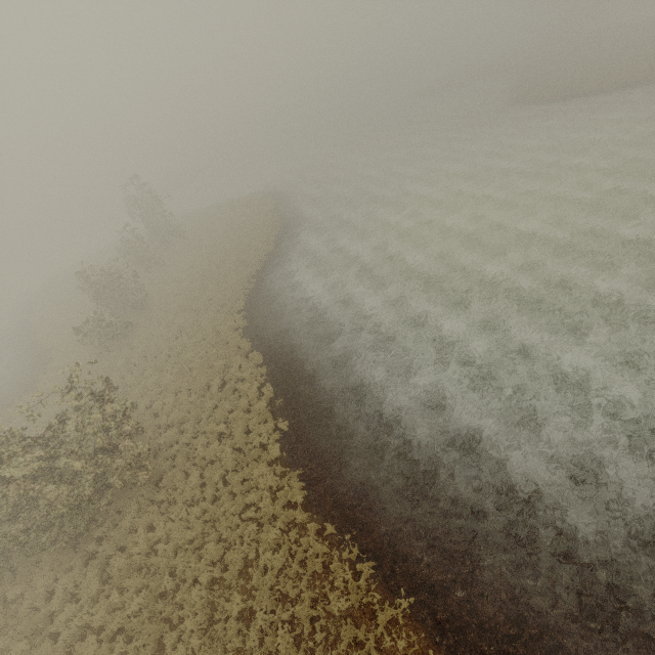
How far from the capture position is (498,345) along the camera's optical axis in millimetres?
14609

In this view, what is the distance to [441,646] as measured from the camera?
8070mm

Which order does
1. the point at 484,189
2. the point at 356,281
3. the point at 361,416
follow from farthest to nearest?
the point at 484,189 > the point at 356,281 > the point at 361,416

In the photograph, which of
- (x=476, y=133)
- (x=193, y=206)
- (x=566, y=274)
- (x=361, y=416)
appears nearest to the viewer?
(x=361, y=416)

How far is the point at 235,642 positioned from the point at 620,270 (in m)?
21.5

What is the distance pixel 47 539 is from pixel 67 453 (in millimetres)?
3077

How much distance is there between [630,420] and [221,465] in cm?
1510

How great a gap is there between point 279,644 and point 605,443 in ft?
37.5

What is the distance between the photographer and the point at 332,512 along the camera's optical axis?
36.8ft

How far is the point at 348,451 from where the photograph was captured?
41.8 feet

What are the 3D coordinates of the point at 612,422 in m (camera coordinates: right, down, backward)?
(9.46, 3.14, -10.88)

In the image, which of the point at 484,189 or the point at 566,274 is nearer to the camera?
the point at 566,274

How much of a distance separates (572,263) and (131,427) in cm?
2269

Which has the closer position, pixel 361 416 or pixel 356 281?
pixel 361 416

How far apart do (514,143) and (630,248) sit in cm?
2116

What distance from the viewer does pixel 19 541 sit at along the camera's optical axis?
11352 millimetres

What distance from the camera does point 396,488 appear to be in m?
11.2

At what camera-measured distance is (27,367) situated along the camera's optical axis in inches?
1054

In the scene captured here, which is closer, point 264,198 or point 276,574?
point 276,574

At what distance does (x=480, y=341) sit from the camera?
49.5 ft

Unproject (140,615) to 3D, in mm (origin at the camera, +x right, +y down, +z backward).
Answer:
(-5877, 9065, -10305)

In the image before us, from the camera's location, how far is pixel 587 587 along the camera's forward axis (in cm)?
812
